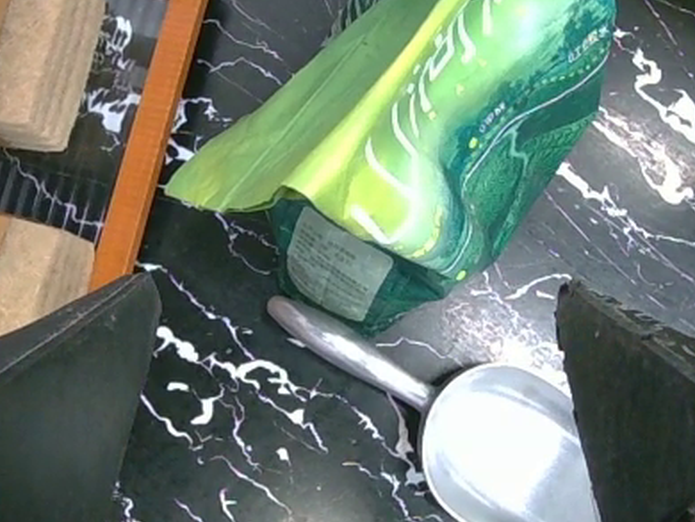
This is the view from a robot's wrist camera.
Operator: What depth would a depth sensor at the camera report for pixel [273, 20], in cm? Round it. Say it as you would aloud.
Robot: Forty-two centimetres.
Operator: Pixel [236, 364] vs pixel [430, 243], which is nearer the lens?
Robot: Pixel [430, 243].
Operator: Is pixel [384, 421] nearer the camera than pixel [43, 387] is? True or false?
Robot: False.
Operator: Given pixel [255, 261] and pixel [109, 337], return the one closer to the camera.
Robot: Pixel [109, 337].
